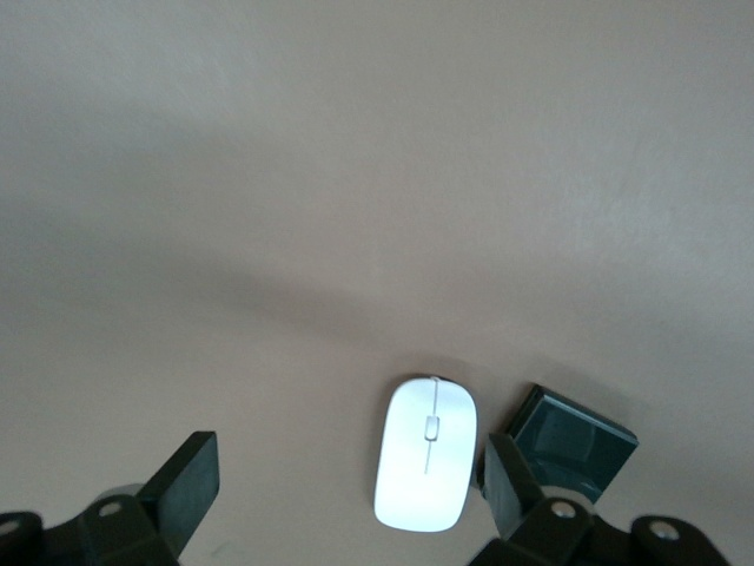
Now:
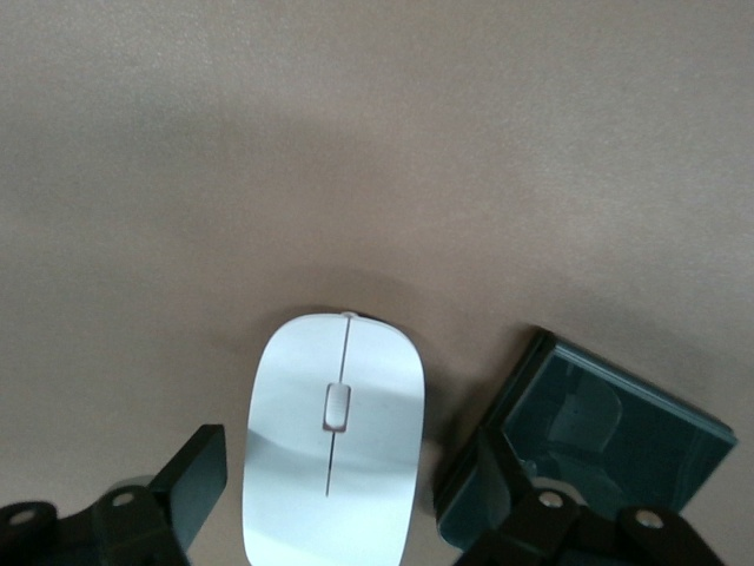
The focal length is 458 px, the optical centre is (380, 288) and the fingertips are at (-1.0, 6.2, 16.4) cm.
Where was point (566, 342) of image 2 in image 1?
[549, 392]
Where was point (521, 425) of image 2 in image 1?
[524, 438]
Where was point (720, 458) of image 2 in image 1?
[629, 453]
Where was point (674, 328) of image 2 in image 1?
[608, 383]
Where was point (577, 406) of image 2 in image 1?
[554, 429]
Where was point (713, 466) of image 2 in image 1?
[625, 458]
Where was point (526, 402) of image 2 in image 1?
[526, 428]
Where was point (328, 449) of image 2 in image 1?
[427, 450]
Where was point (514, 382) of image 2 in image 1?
[520, 415]
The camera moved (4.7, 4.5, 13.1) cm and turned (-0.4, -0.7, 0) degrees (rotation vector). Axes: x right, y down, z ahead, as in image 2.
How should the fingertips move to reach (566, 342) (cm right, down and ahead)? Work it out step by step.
Match in image 1: (549, 392)
Lens distortion: small
Without the rotation = (549, 392) rotated by (0.4, 0.7, 0) degrees = (555, 389)
Shift in y = 389 − 342 = 47 px
Pixels from centre = 389 − 288 = 101 px
Depth = (focal length × move down − pixels from centre × move ahead) ÷ shift = (458 × 4.5 − 101 × 13.1) ÷ 47 = (2061 − 1323.1) ÷ 47 = 737.9 ÷ 47 = 15.7 cm
Right of the camera = (x − centre x) × depth ÷ focal length = (566 − 380) × 15.7 ÷ 458 = 6.4 cm
Down from the camera = (y − centre y) × depth ÷ focal length = (342 − 288) × 15.7 ÷ 458 = 1.9 cm
Offset = (right, down, depth) − fingertips = (6.4, 1.9, 15.7) − (-1.0, 6.2, 16.4) = (7.4, -4.3, -0.7) cm
Would the fingertips close on that exact spot? no
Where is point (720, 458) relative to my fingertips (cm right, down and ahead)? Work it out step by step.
Match in image 1: (629, 453)
Lens distortion: small
Without the rotation = (629, 453) rotated by (0.4, 0.7, 0) degrees = (636, 450)
Shift in x = 636 − 720 = -84 px
Pixels from centre = 636 − 380 = 256 px
Depth = (focal length × move right − pixels from centre × move ahead) ÷ shift = (458 × 4.7 − 256 × 13.1) ÷ (-84) = (2152.6 − 3353.6) ÷ (-84) = -1201 ÷ (-84) = 14.3 cm
Right of the camera = (x − centre x) × depth ÷ focal length = (720 − 380) × 14.3 ÷ 458 = 10.6 cm
Down from the camera = (y − centre y) × depth ÷ focal length = (458 − 288) × 14.3 ÷ 458 = 5.3 cm
Offset = (right, down, depth) − fingertips = (10.6, 5.3, 14.3) − (-1.0, 6.2, 16.4) = (11.6, -0.9, -2.1) cm
Would the fingertips close on that exact spot? no
